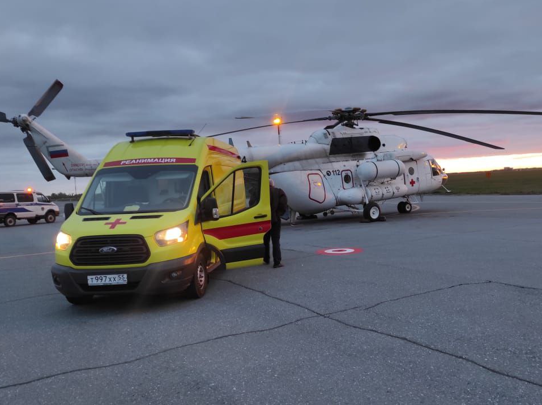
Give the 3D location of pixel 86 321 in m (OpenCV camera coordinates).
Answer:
(-2.36, 1.53, 5.80)

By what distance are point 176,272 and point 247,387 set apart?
2.72 m

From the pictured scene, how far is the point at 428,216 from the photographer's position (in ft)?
62.3

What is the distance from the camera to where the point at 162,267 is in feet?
19.4

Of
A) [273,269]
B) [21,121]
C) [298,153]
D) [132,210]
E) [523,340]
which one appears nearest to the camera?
[523,340]

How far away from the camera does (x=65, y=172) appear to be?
19.7 meters

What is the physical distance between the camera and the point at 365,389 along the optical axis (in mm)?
3437

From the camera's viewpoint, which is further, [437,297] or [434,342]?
[437,297]

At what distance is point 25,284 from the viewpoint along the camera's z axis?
8.48m

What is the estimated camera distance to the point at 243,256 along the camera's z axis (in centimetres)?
770

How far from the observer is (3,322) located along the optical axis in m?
5.97

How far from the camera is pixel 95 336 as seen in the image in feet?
16.9

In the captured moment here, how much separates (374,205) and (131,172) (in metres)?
12.4

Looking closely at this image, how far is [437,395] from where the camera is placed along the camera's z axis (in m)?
3.26

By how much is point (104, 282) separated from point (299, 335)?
276 centimetres

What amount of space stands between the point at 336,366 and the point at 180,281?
284cm

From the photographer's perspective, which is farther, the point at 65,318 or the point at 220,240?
the point at 220,240

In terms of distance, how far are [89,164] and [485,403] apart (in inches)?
759

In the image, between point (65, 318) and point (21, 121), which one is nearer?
point (65, 318)

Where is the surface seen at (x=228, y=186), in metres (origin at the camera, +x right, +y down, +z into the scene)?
(-0.73, -0.28, 7.74)

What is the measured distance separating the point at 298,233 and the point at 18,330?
10.5 m

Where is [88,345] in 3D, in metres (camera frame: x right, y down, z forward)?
(-1.95, 1.53, 4.85)

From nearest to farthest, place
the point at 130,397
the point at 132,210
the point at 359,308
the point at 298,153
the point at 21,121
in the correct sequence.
the point at 130,397 < the point at 359,308 < the point at 132,210 < the point at 298,153 < the point at 21,121
